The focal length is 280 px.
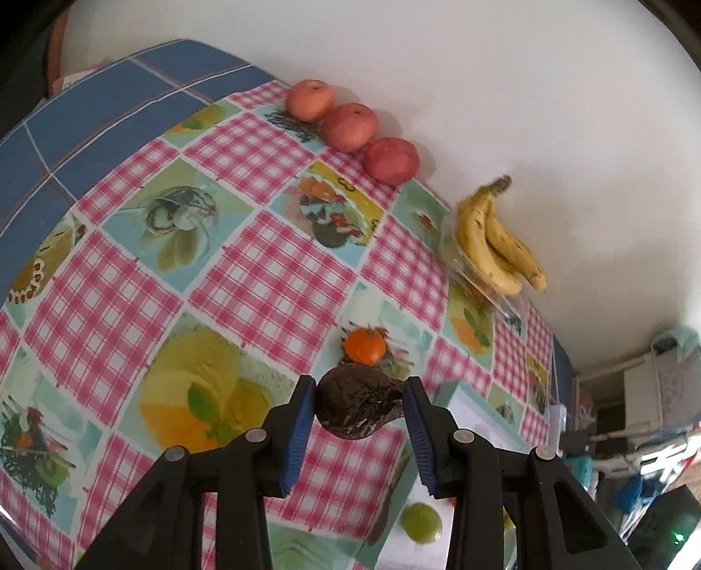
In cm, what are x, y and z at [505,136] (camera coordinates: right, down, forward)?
(24.0, -24.2, 34.7)

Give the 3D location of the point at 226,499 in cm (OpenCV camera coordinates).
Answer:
(-2.9, 4.7, 4.4)

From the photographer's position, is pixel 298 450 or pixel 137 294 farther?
pixel 137 294

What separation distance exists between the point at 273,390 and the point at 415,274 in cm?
22.2

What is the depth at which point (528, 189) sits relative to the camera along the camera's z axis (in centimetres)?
38.8

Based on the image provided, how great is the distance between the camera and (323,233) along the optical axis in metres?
0.30

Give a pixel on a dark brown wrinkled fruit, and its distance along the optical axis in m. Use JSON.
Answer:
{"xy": [358, 408], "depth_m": 0.102}

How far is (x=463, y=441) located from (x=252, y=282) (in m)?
0.22

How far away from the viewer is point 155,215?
213 millimetres

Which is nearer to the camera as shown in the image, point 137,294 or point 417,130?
point 137,294

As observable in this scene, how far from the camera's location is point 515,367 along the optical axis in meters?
0.40

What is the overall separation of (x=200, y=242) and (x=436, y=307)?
28.2cm

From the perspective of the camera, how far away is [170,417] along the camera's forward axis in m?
0.16

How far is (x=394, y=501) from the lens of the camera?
0.21 m

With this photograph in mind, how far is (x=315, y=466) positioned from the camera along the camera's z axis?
20.4cm

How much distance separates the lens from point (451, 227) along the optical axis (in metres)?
0.36

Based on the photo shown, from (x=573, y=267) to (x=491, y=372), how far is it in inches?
12.26

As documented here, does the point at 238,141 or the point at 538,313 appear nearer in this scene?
the point at 238,141
